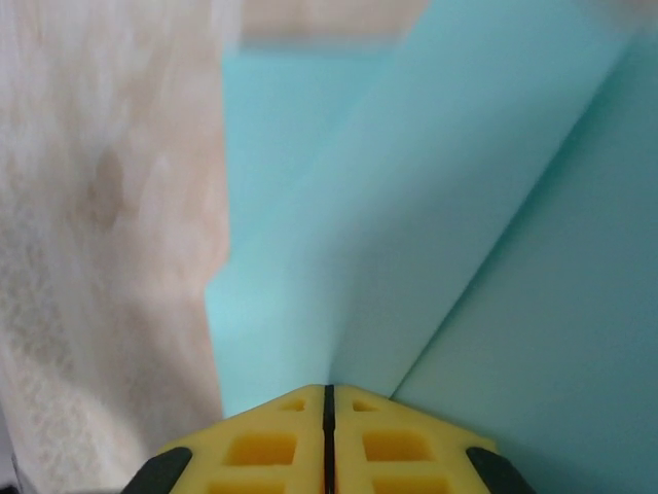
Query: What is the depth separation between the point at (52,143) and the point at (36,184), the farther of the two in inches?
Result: 1.2
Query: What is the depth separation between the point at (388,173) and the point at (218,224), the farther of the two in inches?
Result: 1.6
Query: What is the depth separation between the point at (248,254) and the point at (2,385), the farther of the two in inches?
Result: 15.0
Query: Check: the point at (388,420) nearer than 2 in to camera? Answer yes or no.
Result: No.
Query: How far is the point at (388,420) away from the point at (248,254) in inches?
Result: 2.1
